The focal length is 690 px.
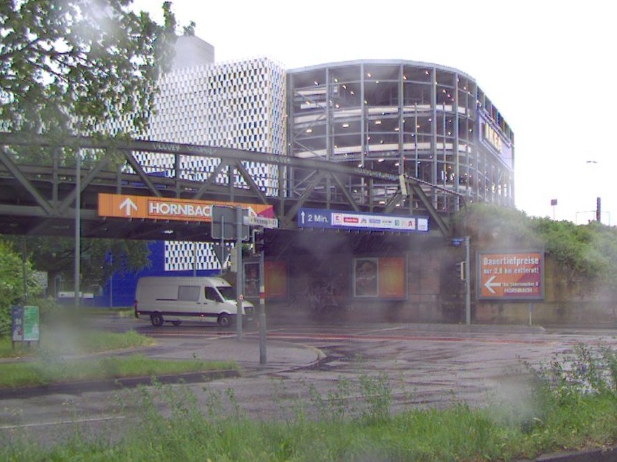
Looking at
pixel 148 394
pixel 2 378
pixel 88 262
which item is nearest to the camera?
pixel 2 378

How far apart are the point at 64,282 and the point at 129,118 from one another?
58.6 metres

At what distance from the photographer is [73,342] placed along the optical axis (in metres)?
18.2

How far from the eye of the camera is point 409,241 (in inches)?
1763

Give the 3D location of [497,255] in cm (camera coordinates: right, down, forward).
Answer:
(1119, 139, 4067)

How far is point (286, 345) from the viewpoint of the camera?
64.2ft

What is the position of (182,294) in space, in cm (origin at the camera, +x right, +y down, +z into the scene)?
(-667, 328, 3648)

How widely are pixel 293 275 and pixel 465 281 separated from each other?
15.5m

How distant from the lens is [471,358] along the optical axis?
16002 mm

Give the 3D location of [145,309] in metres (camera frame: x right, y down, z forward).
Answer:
(-8.96, 4.20, 37.91)

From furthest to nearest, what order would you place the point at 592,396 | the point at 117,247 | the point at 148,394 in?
1. the point at 117,247
2. the point at 148,394
3. the point at 592,396

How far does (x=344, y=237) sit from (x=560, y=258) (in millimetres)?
14059

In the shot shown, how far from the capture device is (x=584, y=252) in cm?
3978

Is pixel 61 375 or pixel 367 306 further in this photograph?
pixel 367 306

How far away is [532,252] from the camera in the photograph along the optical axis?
39.7 metres

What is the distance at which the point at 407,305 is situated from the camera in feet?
141

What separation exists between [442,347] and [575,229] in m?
27.9

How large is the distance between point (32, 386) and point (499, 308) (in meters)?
33.3

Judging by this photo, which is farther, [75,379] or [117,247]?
[117,247]

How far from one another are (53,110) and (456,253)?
30.3 metres

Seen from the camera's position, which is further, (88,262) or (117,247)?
(88,262)

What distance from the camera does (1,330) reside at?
70.2 ft

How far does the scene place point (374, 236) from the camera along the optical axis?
45.5 meters
